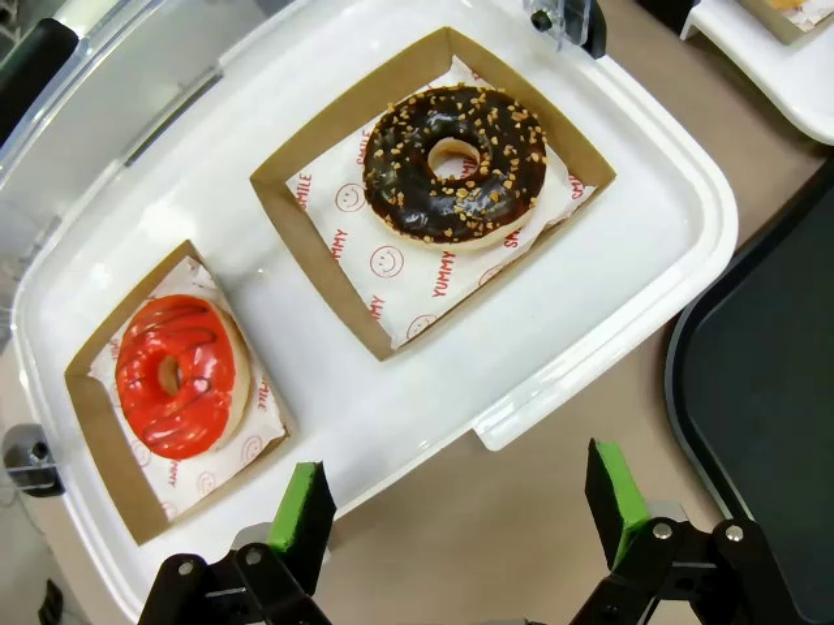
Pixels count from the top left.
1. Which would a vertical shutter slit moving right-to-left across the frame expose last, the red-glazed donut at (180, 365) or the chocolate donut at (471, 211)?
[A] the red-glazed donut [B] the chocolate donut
[A] the red-glazed donut
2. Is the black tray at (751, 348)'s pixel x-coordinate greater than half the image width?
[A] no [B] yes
[B] yes
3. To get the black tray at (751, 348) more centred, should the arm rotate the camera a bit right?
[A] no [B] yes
[B] yes
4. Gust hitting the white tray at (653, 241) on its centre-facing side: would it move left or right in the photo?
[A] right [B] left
[A] right
